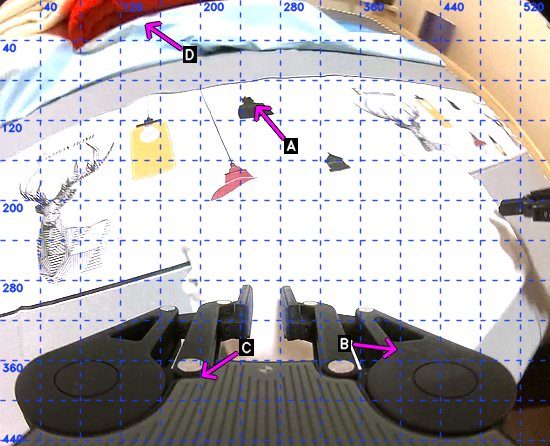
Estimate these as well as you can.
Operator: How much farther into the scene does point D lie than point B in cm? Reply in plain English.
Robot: That's about 35.1 cm.
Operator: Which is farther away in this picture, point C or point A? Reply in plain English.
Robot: Point A is farther.
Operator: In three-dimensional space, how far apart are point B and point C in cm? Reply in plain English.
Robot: About 5.5 cm.
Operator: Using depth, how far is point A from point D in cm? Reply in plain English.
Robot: Close to 39.9 cm.
